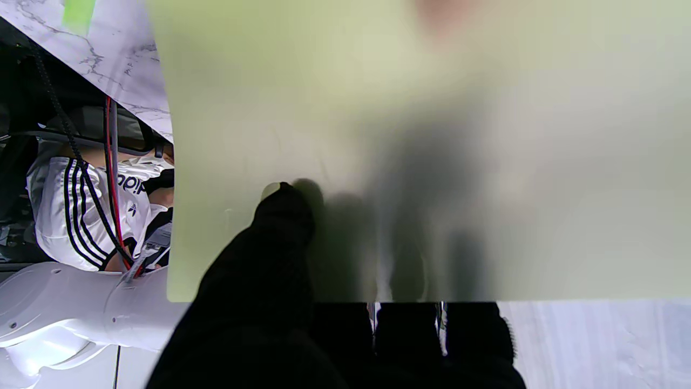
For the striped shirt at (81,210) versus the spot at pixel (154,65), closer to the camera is the spot at pixel (154,65).
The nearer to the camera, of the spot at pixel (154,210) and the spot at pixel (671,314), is the spot at pixel (671,314).
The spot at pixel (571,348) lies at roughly 54.5 centimeters from the camera.
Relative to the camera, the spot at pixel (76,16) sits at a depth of 23.9 centimeters.
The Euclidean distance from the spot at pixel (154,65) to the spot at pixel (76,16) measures 7.0 centimeters.
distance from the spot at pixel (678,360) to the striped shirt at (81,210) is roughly 141.2 centimeters
